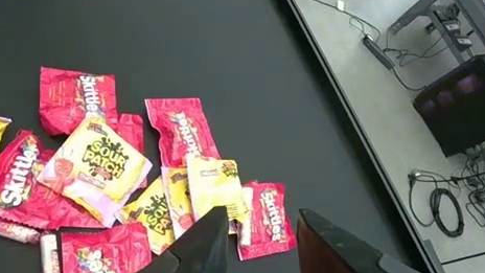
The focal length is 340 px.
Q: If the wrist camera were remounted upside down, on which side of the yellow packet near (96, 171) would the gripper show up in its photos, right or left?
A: left
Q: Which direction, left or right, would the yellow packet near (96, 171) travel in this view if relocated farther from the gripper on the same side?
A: left
